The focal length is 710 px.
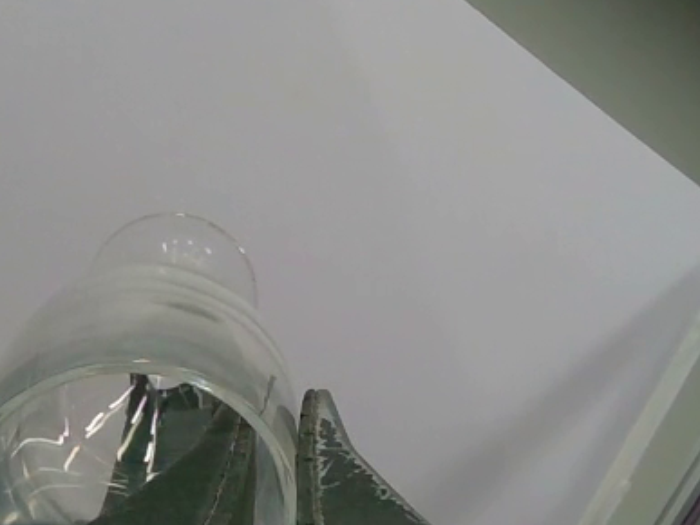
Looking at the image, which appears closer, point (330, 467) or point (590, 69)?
point (330, 467)

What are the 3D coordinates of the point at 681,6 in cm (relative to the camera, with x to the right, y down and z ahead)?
(100.4, -77.6, 218.7)

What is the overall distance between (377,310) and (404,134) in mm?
172

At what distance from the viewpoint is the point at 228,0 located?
0.639 metres

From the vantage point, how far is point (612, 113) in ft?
6.996

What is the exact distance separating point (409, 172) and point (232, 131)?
0.175 meters

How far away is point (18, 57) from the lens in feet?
1.971

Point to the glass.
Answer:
(123, 426)

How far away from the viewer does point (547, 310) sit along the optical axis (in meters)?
0.737

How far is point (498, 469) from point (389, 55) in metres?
0.433

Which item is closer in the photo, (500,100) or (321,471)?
(321,471)

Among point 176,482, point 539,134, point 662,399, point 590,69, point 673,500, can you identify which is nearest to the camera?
point 176,482

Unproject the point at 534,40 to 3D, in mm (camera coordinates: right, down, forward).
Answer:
(531, -638, 2068)

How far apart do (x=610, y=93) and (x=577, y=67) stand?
0.128 meters

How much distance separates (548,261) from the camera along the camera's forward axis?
0.734m

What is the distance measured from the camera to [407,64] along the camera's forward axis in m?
0.685

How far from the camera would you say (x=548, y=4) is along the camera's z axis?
2.079 metres

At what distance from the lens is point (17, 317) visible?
603mm
